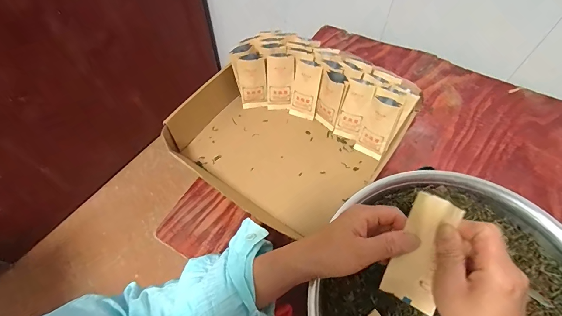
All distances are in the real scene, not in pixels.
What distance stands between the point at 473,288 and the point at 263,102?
455 mm

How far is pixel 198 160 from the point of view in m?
0.539

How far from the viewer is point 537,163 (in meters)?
0.525

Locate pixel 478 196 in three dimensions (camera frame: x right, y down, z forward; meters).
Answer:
(0.263, 0.051, 0.400)

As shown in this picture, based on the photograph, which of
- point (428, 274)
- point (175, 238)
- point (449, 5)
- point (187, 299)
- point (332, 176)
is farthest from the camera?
point (449, 5)

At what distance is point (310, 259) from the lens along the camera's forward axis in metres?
0.303

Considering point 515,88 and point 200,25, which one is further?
point 200,25

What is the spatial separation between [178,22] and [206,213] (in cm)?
76.9

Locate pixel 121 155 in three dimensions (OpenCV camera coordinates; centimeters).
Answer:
(-57.4, -0.9, 108.0)

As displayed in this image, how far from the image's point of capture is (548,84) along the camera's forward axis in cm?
63.7

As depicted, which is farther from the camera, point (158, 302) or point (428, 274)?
point (158, 302)

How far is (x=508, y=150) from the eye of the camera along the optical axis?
0.542m

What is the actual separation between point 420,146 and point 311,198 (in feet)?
0.750

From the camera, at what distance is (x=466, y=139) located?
1.836 ft

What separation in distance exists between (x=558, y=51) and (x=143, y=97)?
3.689 ft

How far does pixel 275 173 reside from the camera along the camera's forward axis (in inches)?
20.98

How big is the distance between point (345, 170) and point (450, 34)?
43.8 cm

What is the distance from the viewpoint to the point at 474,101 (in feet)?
1.988

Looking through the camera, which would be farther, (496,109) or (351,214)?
(496,109)

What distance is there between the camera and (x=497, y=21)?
64.6 centimetres

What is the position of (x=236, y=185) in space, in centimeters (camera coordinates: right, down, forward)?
(-7.7, 4.8, 52.3)

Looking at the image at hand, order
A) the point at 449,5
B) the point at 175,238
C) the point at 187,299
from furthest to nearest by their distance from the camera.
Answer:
1. the point at 449,5
2. the point at 175,238
3. the point at 187,299

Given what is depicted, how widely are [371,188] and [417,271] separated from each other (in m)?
0.131
